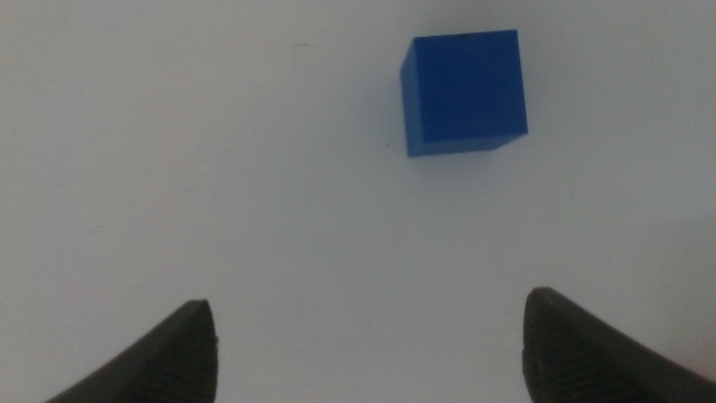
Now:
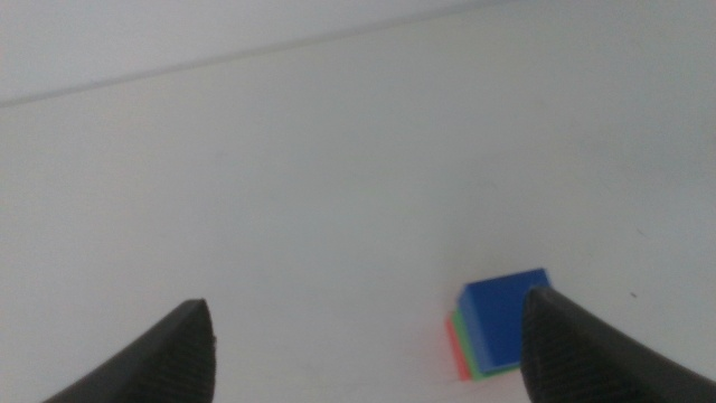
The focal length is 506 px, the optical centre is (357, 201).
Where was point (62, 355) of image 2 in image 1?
[34, 367]
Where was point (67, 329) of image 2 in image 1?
[40, 324]
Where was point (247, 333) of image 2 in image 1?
[347, 362]
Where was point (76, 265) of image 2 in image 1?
[49, 212]
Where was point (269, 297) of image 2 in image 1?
[383, 307]
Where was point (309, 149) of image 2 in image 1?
hidden
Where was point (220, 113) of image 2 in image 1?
out of view
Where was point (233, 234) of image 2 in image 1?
[327, 190]
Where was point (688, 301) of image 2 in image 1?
out of view
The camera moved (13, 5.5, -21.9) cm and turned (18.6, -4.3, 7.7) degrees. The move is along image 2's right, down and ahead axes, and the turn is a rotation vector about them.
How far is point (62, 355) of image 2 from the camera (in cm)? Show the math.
Same point in image 1: (34, 367)
Lens distortion: small
Corrected for the turn = (34, 367) rotated by (-18.6, 4.3, -7.7) degrees = (69, 614)
Disparity in y = 614 − 355 = 259 px
Pixels from centre = 614 − 201 = 413 px
Depth = (focal length × move down − pixels from centre × move ahead) ÷ disparity = (506 × 5.5 − 413 × (-21.9)) ÷ 259 = (2783 − (-9044.7)) ÷ 259 = 11827.7 ÷ 259 = 45.7 cm
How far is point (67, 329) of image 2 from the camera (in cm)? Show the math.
Same point in image 1: (40, 324)
Lens distortion: small
Corrected for the turn = (40, 324) rotated by (-18.6, 4.3, -7.7) degrees = (78, 556)
Disparity in y = 556 − 329 = 227 px
Pixels from centre = 556 − 201 = 355 px
Depth = (focal length × move down − pixels from centre × move ahead) ÷ disparity = (506 × 5.5 − 355 × (-21.9)) ÷ 227 = (2783 − (-7774.5)) ÷ 227 = 10557.5 ÷ 227 = 46.5 cm
